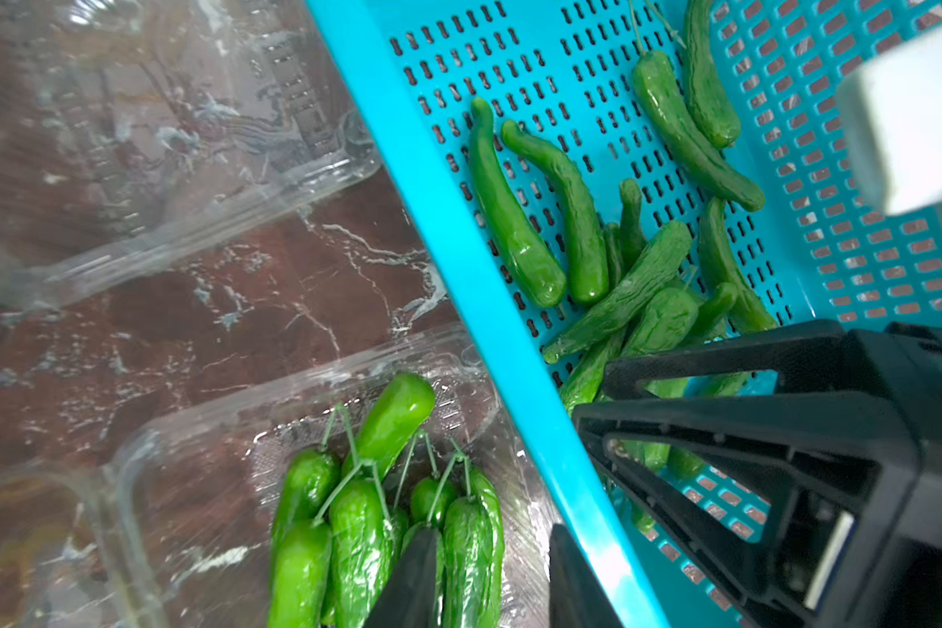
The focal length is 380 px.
<question>Move the jaws to point at the teal basket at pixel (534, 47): how far each way, in millimeters? Return JSON. Use signs: + is right and up.</question>
<answer>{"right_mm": 25, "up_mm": 121}</answer>
<question>what's the in-plane offset to the green pepper at pixel (530, 262) from the tool tip's line
Give it in millimeters. Return JSON. Count right and up as positive.</question>
<answer>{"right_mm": 20, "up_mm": 28}</answer>
<question>What forward distance along the approach axis separates the fingertips from the green pepper at pixel (530, 262), in millimeters? Return JSON.</question>
<answer>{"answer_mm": 118}</answer>
<question>how far till the fingertips are even with the teal basket
Give it in millimeters. Return JSON.</question>
<answer>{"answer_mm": 193}</answer>
